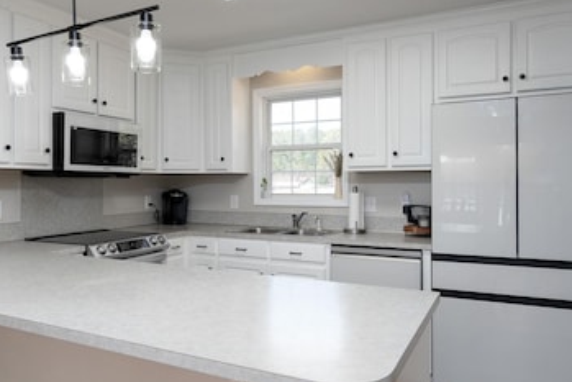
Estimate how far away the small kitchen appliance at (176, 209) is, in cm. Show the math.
Edges: (174, 188), (174, 225)
True span ≈ 34.2 cm
Apparent span = 225 − 188 = 37 px
Focal length ≈ 480 px
Distance = focal length × true span ÷ apparent span = 480 × 34.2 ÷ 37 = 443.7 cm
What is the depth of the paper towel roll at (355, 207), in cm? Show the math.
Edges: (356, 186), (356, 233)
True span ≈ 36.3 cm
Apparent span = 233 − 186 = 47 px
Distance = focal length × true span ÷ apparent span = 480 × 36.3 ÷ 47 = 370.7 cm
